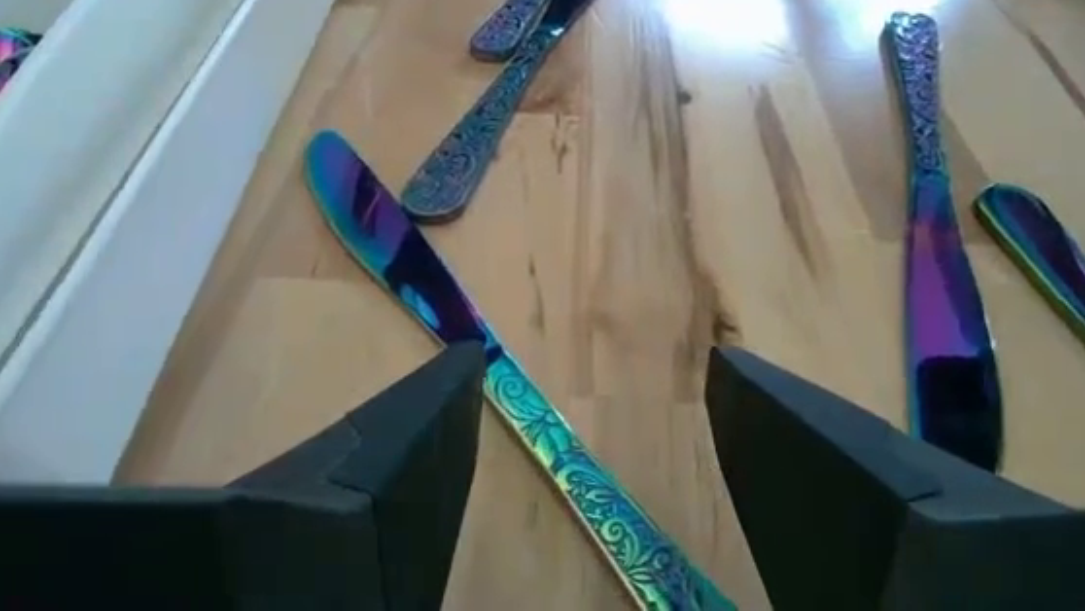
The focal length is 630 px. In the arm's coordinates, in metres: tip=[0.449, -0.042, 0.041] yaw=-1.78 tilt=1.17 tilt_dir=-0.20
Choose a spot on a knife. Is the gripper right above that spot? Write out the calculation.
Knife: pixel (438, 308)
Going straight down, the gripper lands at: (590, 472)
Error right in the image ≈ -0.037 m
Error up in the image ≈ 0.044 m
Image right, in the arm's axes = (cos(yaw), sin(yaw)) = (cos(-1.78), sin(-1.78)) = (-0.208, -0.978)
Image up, in the arm's axes = (-sin(yaw), cos(yaw)) = (0.978, -0.208)
Move = error right × image right + error up × image up = -0.037 × (-0.208, -0.978) + 0.044 × (0.978, -0.208) = (0.051, 0.027) m
Target = tip + move = (0.449, -0.042) + (0.051, 0.027) = (0.500, -0.015) m
Length of the move = √(0.051² + 0.027²) = 0.058 m
Lined up (within 0.02 m)? 0.058 ≥ 0.02, so no
